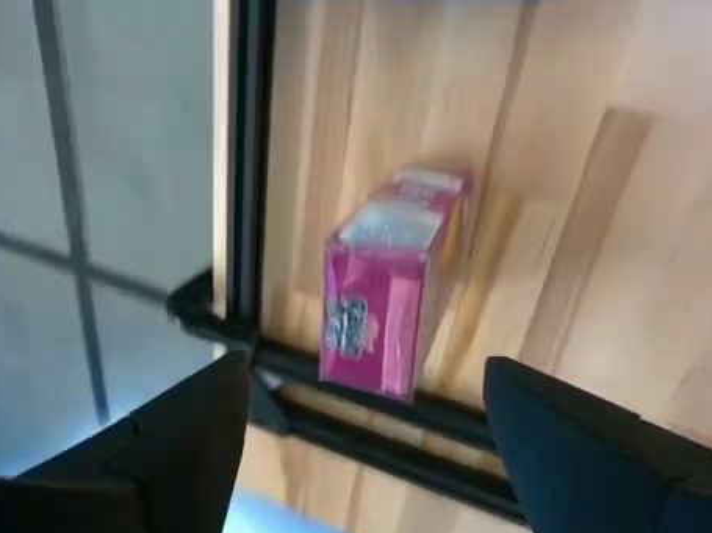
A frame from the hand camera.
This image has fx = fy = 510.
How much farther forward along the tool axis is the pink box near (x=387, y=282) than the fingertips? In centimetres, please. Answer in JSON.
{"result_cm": 8.3}
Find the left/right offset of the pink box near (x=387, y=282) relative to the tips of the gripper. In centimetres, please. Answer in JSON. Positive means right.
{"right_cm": 1.4}
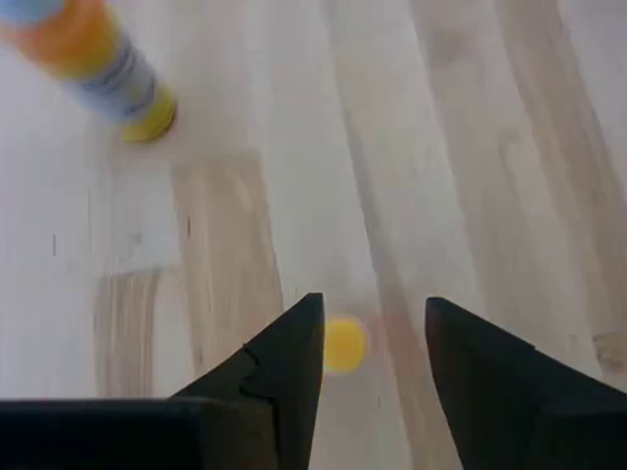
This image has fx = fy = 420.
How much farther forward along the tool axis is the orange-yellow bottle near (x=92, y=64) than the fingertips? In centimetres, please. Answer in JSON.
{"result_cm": 6.5}
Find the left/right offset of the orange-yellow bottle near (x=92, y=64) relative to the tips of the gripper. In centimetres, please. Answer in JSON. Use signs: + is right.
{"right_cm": -9.8}
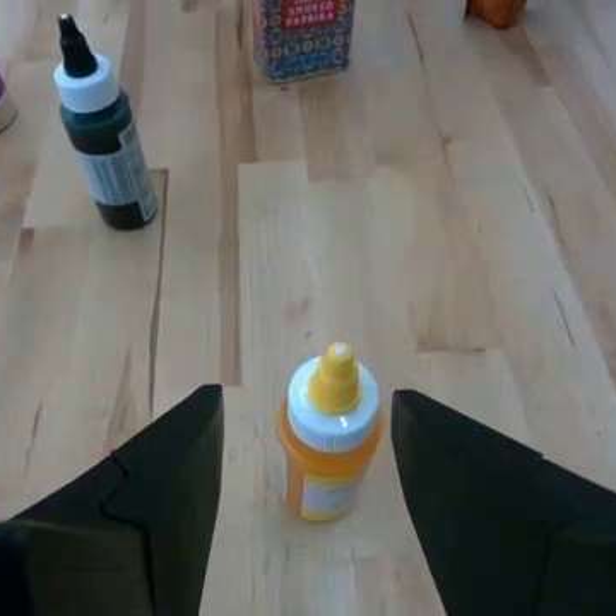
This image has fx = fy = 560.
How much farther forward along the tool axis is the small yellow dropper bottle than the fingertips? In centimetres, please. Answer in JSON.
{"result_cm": 4.3}
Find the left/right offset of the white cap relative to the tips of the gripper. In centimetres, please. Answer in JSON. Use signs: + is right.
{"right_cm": -8.9}
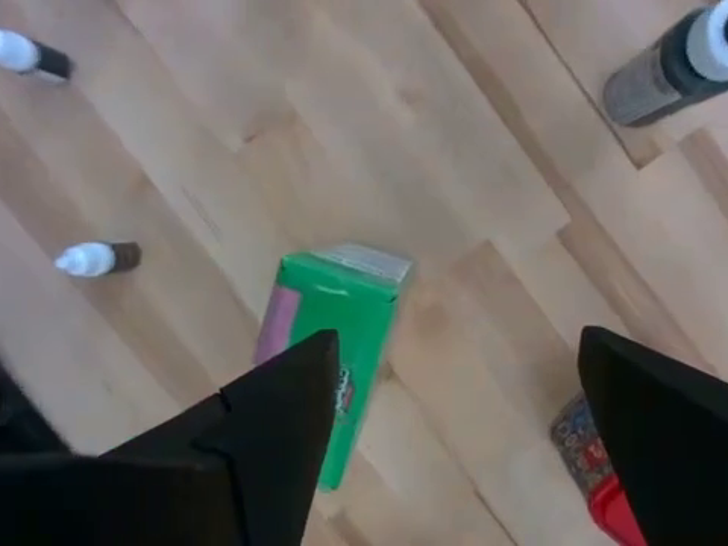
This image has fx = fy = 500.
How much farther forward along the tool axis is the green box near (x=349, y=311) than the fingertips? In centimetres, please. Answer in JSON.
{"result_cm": 4.5}
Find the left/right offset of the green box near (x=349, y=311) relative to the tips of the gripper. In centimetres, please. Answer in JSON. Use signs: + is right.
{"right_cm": -3.4}
